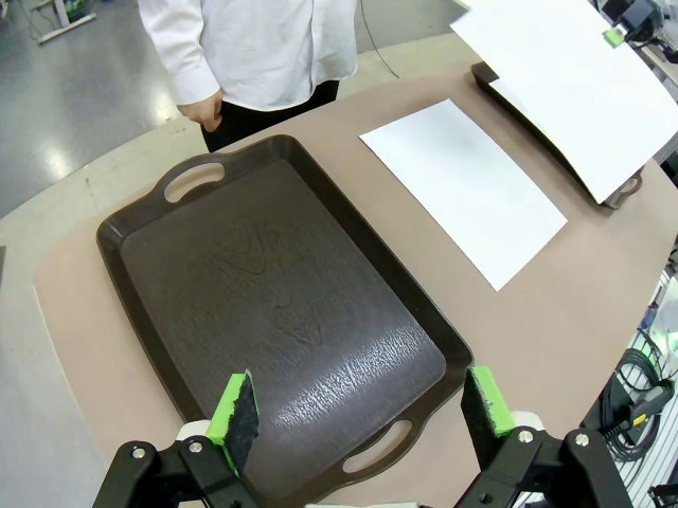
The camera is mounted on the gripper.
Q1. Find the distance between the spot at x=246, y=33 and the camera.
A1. About 21.5in.

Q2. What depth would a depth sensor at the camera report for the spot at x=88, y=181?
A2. About 56.9in.

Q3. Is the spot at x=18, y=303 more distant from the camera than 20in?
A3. Yes.

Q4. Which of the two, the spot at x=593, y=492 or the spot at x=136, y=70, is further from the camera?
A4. The spot at x=136, y=70.

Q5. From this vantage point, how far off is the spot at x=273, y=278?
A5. About 16.9in.

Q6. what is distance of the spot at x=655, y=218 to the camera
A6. About 23.9in.

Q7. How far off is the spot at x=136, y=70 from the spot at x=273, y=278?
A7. About 80.8in.

